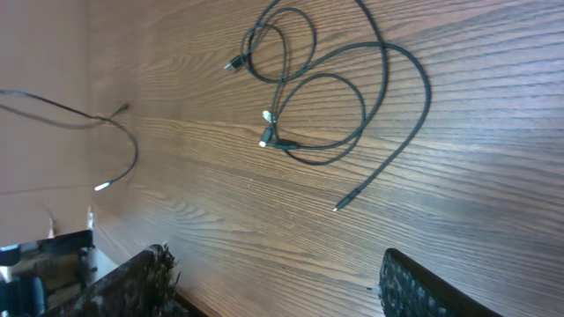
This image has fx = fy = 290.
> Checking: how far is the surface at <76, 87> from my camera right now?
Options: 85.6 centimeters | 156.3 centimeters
85.6 centimeters
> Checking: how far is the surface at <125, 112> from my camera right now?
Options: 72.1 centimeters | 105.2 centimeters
72.1 centimeters
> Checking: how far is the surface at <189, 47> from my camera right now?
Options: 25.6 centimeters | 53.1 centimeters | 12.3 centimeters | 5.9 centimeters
53.1 centimeters
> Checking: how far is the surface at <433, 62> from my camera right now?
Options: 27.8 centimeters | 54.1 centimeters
27.8 centimeters
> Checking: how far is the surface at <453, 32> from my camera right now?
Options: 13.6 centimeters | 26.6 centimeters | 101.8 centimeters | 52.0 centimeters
26.6 centimeters
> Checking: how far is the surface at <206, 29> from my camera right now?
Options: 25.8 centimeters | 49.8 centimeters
49.8 centimeters
